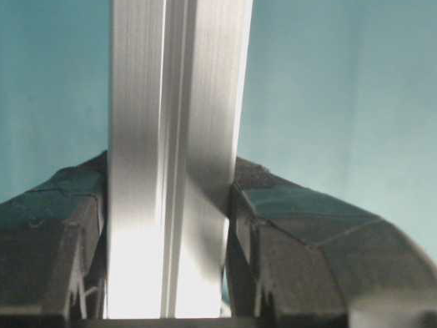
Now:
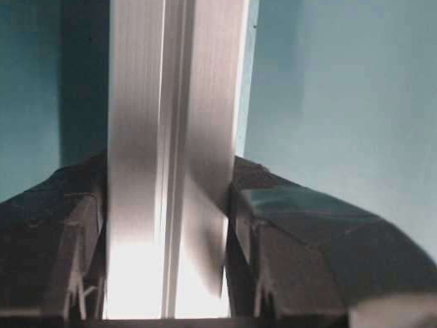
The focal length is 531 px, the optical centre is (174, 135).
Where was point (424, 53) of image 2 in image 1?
out of view
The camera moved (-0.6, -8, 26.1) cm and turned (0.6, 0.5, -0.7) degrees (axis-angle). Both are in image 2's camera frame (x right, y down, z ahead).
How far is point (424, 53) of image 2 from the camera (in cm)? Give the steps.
Match in image 1: out of view, so can't triangulate
Depth by eye ≈ 18.5 cm
